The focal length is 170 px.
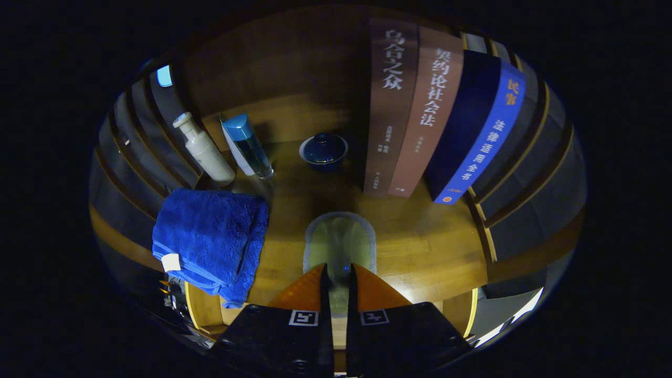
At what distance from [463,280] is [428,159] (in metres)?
0.196

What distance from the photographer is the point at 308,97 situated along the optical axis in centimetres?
24.2

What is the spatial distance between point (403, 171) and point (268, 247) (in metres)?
0.211

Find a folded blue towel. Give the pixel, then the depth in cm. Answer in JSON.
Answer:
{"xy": [210, 236], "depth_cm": 15.7}

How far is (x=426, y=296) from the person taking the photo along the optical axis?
0.162 metres

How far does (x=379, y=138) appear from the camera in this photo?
15.7cm

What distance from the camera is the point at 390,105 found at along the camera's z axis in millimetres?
120

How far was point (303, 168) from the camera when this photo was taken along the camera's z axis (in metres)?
0.292

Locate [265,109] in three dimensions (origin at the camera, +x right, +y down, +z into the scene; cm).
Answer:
(-13.6, -18.1, 25.5)

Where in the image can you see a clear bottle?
(248, 144)

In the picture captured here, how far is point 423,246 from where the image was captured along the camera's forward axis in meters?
0.202

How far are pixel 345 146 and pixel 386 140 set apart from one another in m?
0.109

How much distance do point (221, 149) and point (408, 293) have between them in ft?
1.617

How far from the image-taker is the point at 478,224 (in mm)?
201

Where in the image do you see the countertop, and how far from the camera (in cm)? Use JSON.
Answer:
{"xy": [420, 247], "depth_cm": 20.3}

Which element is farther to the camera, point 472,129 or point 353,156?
point 353,156

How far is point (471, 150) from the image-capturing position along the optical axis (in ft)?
0.445

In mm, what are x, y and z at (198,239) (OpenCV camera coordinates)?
(-176, 62, 153)

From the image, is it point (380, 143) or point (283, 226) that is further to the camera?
point (283, 226)

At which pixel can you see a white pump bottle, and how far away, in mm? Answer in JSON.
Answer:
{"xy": [205, 149], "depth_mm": 202}

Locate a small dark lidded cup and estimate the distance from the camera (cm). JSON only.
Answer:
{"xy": [323, 149], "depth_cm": 24.1}

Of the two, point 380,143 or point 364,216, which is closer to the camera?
point 380,143
